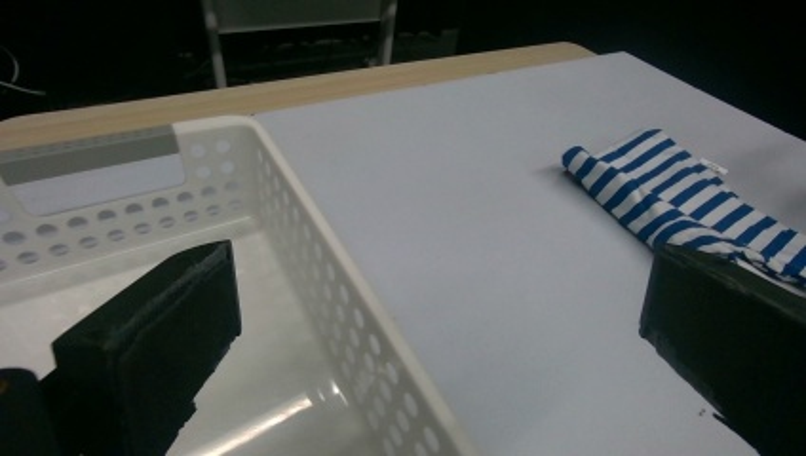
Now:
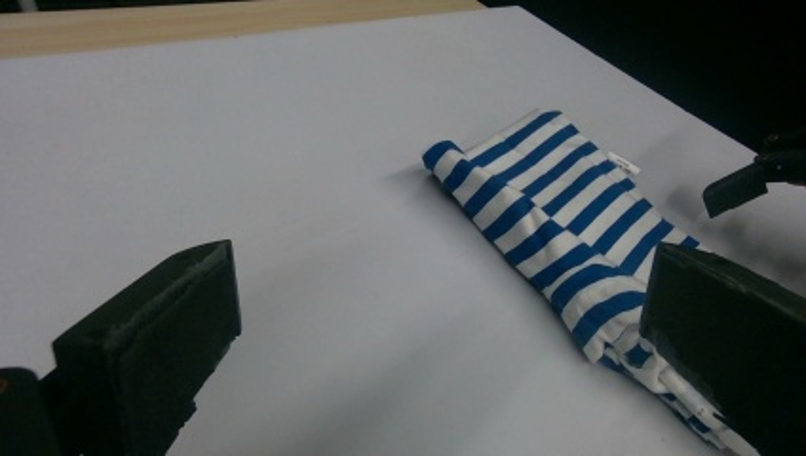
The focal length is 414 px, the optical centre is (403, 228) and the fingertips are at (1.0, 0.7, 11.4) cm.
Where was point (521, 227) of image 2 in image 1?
[631, 198]
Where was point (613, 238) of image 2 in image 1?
[704, 212]
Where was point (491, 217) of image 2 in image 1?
[609, 194]
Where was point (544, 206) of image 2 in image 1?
[648, 191]
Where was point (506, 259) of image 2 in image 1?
[620, 222]
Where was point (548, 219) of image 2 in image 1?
[650, 193]
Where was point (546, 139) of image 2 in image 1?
[649, 149]
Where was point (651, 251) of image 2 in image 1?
[735, 223]
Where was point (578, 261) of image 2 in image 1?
[672, 217]
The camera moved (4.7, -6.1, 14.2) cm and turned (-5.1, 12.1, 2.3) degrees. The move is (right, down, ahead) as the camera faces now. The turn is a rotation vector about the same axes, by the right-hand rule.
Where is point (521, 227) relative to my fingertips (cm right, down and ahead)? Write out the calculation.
Same point in image 1: (631, 198)
Lens distortion: small
Without the rotation = (631, 198) rotated by (5.1, -12.1, -2.3) degrees = (527, 158)
Shift in y = 158 − 227 = -69 px
Pixels from centre = 158 − 228 = -70 px
Depth = (focal length × move down − pixels from centre × move ahead) ÷ shift = (414 × (-6.1) − (-70) × 14.2) ÷ (-69) = (-2525.4 − (-994)) ÷ (-69) = -1531.4 ÷ (-69) = 22.2 cm
Right of the camera = (x − centre x) × depth ÷ focal length = (521 − 403) × 22.2 ÷ 414 = 6.3 cm
Down from the camera = (y − centre y) × depth ÷ focal length = (227 − 228) × 22.2 ÷ 414 = -0.1 cm
From the fingertips = (right, down, depth) − fingertips = (6.3, -0.1, 22.2) − (1.0, 0.7, 11.4) = (5.3, -0.8, 10.8) cm
Between the fingers? no
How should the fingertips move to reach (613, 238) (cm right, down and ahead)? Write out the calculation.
Same point in image 1: (704, 212)
Lens distortion: small
Without the rotation = (704, 212) rotated by (5.1, -12.1, -2.3) degrees = (587, 170)
Shift in y = 170 − 238 = -68 px
Pixels from centre = 170 − 228 = -58 px
Depth = (focal length × move down − pixels from centre × move ahead) ÷ shift = (414 × (-6.1) − (-58) × 14.2) ÷ (-68) = (-2525.4 − (-823.6)) ÷ (-68) = -1701.8 ÷ (-68) = 25.0 cm
Right of the camera = (x − centre x) × depth ÷ focal length = (613 − 403) × 25.0 ÷ 414 = 12.7 cm
Down from the camera = (y − centre y) × depth ÷ focal length = (238 − 228) × 25.0 ÷ 414 = 0.6 cm
From the fingertips = (right, down, depth) − fingertips = (12.7, 0.6, 25.0) − (1.0, 0.7, 11.4) = (11.7, -0.1, 13.6) cm
Between the fingers? no
